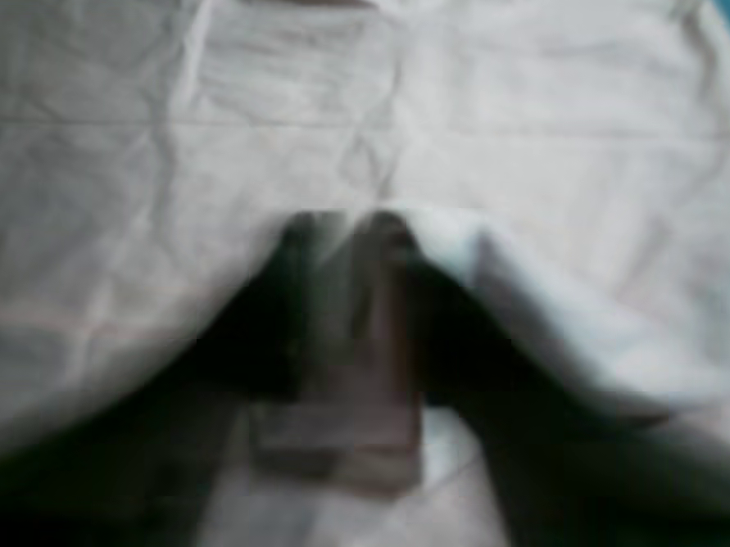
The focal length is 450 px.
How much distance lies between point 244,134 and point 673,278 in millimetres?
249

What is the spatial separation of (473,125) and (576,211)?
77 millimetres

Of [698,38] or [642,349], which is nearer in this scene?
[642,349]

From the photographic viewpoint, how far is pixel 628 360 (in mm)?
200

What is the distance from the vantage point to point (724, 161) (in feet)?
0.838

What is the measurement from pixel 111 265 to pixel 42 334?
48 mm

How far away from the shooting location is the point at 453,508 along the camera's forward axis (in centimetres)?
19.8

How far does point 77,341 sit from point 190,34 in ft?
0.683

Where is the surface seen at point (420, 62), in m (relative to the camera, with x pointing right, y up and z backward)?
(0.035, 0.134, -0.283)

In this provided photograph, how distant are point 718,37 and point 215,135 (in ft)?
1.068

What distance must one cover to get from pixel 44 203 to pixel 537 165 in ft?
0.935

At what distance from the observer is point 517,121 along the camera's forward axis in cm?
26.6

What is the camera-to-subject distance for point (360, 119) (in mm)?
270

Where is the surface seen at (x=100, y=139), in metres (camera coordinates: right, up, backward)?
(-0.162, 0.082, -0.270)

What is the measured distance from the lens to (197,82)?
0.926 feet

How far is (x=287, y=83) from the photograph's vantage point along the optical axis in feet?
0.918

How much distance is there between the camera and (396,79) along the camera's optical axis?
0.916 feet

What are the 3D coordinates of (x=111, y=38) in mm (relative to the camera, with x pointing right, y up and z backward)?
(-171, 159, -296)

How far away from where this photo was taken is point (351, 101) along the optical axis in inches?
10.79
